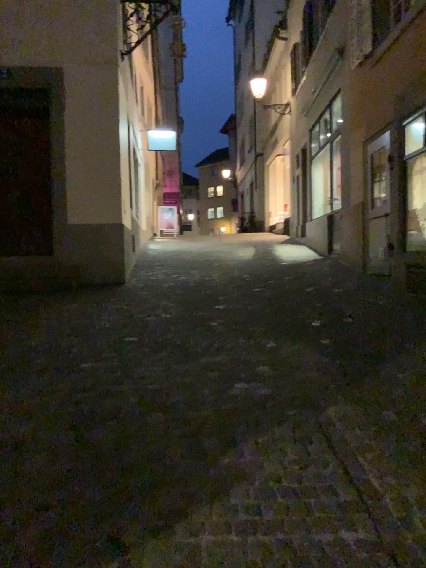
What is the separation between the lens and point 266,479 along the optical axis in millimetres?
2148

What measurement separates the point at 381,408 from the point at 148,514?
1624 mm

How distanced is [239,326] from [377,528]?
2.88m

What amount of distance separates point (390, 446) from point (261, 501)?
2.79ft

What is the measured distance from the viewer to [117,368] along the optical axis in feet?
11.4

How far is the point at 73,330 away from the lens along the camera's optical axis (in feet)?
14.3

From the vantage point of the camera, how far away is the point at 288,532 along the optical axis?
181 cm

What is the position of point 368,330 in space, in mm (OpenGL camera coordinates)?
(1475, -499, -4422)

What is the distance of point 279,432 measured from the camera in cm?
259

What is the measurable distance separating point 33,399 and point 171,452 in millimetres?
1070

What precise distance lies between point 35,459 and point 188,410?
3.00ft

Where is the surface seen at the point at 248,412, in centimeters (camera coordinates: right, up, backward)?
(22, -81, -282)

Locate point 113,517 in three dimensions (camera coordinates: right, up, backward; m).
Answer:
(-0.40, -0.96, -1.88)

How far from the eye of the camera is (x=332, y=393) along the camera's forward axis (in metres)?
3.12

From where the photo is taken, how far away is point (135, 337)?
13.8 feet

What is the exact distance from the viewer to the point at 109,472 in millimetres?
2182

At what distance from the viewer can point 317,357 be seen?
12.5 feet
